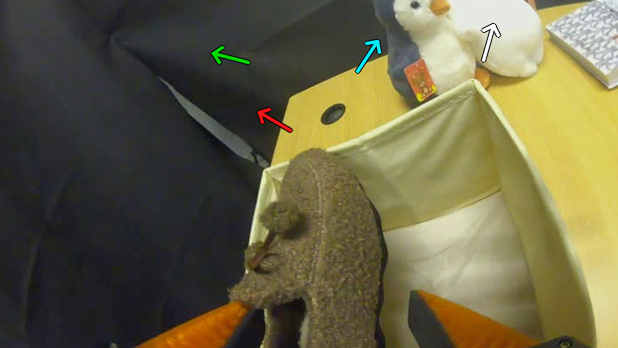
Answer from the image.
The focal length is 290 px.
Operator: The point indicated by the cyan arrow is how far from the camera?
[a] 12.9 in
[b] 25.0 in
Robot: b
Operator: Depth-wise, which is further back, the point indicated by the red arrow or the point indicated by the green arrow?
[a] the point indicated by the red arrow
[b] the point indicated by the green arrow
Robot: a
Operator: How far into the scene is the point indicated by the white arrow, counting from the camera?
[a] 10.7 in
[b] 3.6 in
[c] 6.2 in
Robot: a
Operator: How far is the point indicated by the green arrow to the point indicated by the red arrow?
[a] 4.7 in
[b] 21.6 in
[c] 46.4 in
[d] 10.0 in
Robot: d
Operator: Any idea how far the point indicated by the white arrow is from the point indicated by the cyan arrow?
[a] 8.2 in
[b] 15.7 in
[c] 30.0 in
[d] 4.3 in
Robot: b
